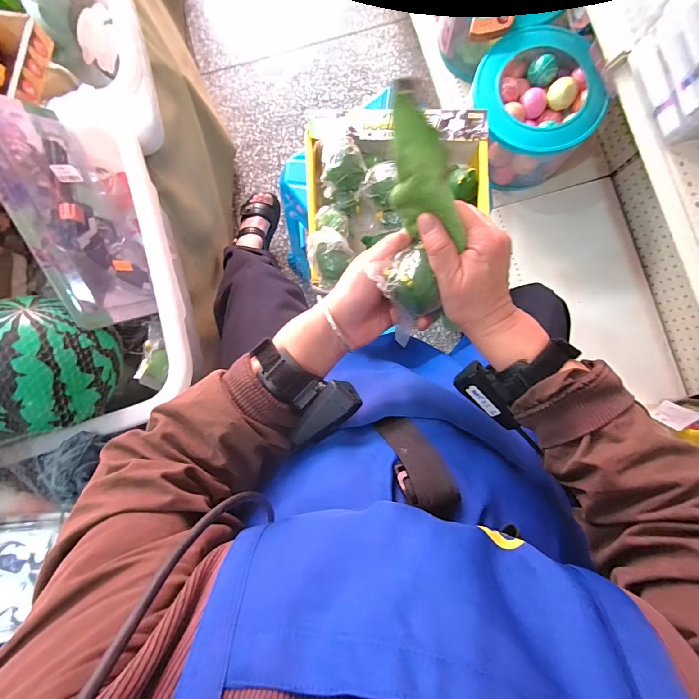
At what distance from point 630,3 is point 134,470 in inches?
32.87

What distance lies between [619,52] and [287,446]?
2.365ft

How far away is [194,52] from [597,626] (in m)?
1.648

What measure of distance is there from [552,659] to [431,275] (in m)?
0.243

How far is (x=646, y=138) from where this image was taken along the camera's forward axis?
0.510 m

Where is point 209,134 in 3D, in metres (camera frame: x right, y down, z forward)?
(-0.361, -0.555, 0.914)

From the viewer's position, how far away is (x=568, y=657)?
0.147 meters

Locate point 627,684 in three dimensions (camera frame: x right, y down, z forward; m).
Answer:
(0.110, 0.133, 0.141)

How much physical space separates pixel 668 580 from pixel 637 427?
9.7 cm

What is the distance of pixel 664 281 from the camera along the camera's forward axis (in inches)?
35.38

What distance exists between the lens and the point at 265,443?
299mm

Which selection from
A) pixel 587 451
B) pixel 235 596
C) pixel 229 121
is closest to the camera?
pixel 235 596

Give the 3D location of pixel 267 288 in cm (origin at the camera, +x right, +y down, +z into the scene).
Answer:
(-13.8, -10.3, 59.6)

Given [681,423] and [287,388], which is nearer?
[287,388]

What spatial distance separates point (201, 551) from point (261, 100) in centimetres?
135.0

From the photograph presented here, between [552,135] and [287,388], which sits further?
[552,135]

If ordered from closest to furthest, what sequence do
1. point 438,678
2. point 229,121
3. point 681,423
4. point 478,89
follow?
1. point 438,678
2. point 681,423
3. point 478,89
4. point 229,121

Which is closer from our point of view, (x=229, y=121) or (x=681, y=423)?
(x=681, y=423)

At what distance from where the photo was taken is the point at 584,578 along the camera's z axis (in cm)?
18.9

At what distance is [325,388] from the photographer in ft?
1.016

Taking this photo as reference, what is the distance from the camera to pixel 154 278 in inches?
17.03

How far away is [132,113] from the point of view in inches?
18.71

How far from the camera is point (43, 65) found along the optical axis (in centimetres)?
46.9
